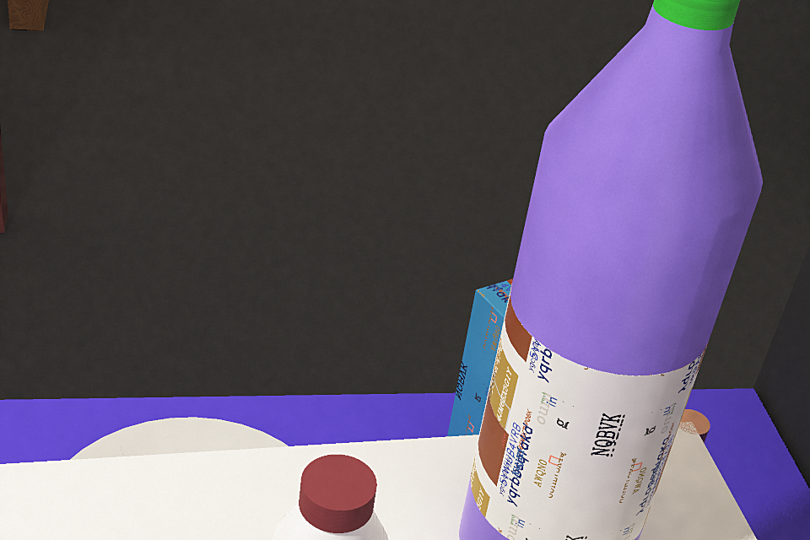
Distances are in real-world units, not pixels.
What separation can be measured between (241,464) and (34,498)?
0.106 m

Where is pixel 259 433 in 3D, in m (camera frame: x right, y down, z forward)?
(-0.111, 0.125, 0.922)

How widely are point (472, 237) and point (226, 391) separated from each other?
2.096 feet

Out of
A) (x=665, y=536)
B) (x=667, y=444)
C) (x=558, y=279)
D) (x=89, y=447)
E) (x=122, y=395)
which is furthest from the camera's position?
(x=122, y=395)

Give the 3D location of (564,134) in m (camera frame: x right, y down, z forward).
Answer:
(0.062, -0.053, 0.470)

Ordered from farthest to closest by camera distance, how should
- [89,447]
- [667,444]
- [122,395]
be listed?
[122,395], [89,447], [667,444]

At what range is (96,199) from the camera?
2.259 m

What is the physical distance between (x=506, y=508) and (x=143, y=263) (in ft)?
5.395

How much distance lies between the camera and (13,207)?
220.6 cm

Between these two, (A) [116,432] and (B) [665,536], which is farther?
(A) [116,432]

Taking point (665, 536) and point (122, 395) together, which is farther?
point (122, 395)

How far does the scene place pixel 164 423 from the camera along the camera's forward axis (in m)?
0.919

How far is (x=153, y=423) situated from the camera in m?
0.917

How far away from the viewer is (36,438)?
35.93 inches

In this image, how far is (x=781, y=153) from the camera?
2723 mm

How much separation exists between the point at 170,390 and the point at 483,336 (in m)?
1.124

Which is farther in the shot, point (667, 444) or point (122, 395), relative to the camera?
point (122, 395)

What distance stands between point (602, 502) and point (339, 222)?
5.834 feet

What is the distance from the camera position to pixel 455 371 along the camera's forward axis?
1.988 m

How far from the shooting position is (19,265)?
6.806 ft

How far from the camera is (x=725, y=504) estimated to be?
0.658m

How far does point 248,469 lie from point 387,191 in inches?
70.15

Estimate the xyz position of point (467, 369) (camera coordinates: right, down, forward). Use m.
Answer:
(0.045, 0.072, 0.868)
